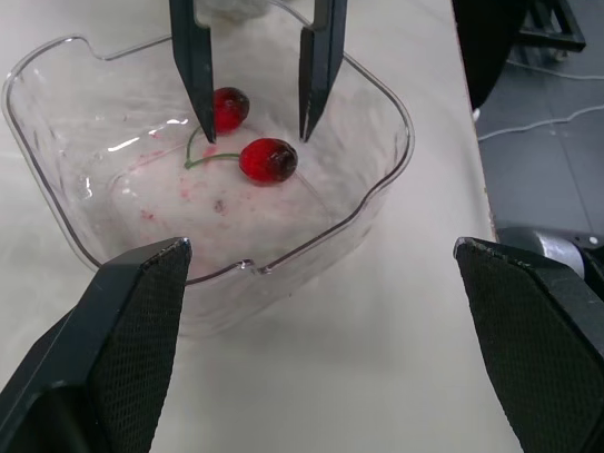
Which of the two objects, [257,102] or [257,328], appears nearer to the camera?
[257,328]

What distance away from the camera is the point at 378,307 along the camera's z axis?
0.229 m

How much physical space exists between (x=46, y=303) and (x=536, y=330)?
21.1 cm

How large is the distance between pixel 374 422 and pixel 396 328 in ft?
0.154

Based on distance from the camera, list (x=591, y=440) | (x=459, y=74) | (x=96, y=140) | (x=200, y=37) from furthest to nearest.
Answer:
1. (x=459, y=74)
2. (x=96, y=140)
3. (x=200, y=37)
4. (x=591, y=440)

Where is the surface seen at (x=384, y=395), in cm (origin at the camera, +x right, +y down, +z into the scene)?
(3.8, 7.7, 20.5)

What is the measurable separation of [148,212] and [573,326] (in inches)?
8.74

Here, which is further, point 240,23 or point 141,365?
point 240,23

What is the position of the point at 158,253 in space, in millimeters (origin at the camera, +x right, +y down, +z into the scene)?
(-28, 5, 86)

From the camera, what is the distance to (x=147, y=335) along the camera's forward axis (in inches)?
2.89

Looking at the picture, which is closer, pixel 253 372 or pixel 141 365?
pixel 141 365

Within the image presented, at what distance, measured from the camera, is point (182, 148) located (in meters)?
0.272

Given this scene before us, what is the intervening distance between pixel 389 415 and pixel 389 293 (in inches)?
2.39

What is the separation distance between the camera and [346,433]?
19.3cm

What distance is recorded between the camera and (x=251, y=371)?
0.203 metres

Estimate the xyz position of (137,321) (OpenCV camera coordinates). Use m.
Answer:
(-0.026, 0.015, 0.070)

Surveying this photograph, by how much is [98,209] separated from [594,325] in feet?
0.767

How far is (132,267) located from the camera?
0.076 m

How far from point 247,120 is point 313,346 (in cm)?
15.1

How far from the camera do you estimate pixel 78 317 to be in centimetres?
6.5

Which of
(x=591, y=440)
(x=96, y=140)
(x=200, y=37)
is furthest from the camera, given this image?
(x=96, y=140)

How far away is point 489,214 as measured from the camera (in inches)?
10.83

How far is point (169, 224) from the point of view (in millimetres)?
244
